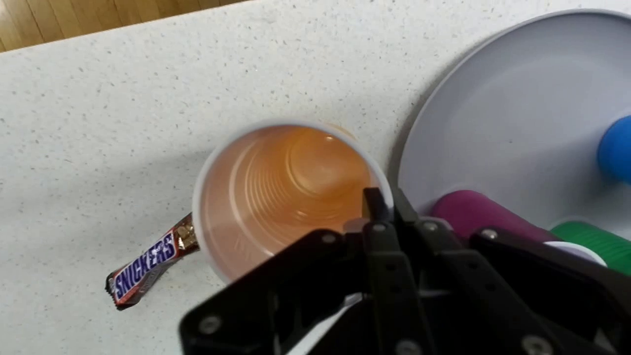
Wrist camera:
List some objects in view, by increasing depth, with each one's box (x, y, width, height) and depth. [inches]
1. green cup: [551, 221, 80, 55]; 11.1 in
2. purple cup: [430, 190, 131, 53]; 11.3 in
3. gray round plate: [398, 10, 233, 228]; 12.0 in
4. Snickers candy bar: [105, 213, 94, 97]; 12.3 in

